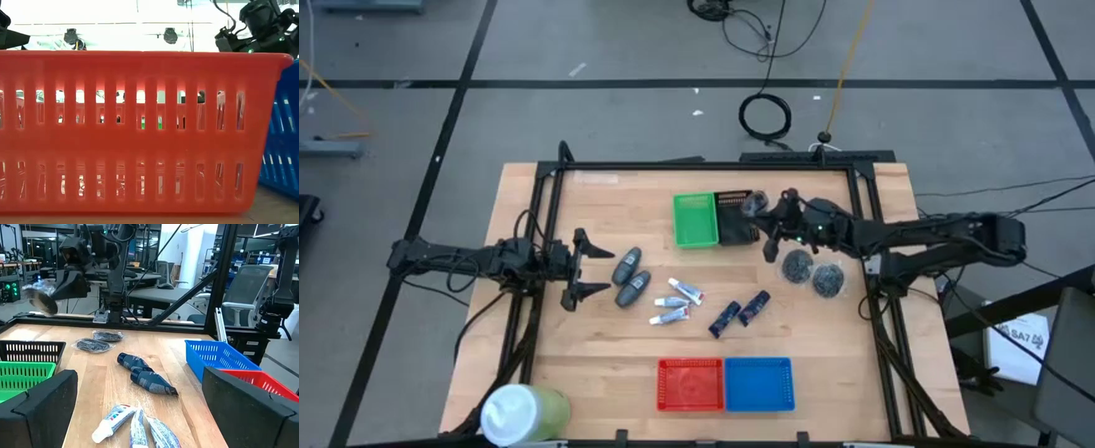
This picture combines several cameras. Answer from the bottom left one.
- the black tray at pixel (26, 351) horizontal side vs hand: left
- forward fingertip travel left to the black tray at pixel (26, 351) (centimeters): 32.3
